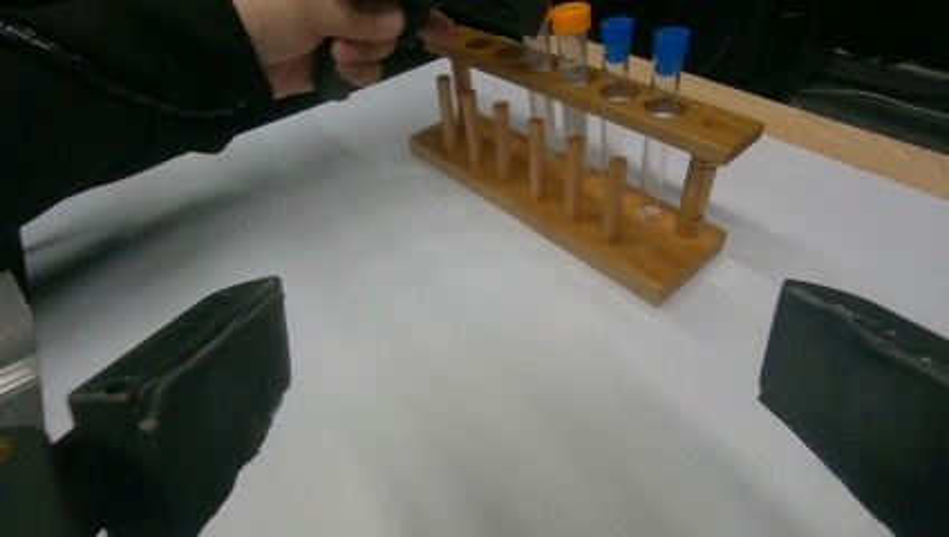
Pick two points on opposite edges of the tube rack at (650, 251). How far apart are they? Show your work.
Real size ≈ 10.3 cm
Edges: (544, 235), (599, 72)
Apparent size = √((599 - 544)² + (235 - 72)²) = 172 px
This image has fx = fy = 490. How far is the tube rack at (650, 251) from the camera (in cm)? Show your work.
Distance from the camera = focal length × real size / apparent size = 490 × 10.3 / 172 = 29.3 cm
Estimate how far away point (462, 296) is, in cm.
29.0
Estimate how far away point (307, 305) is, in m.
0.295
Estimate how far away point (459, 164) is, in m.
0.365
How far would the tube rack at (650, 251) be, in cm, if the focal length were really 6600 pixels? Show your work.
Distance from the camera = focal length × real size / apparent size = 6600 × 10.3 / 172 = 395.2 cm
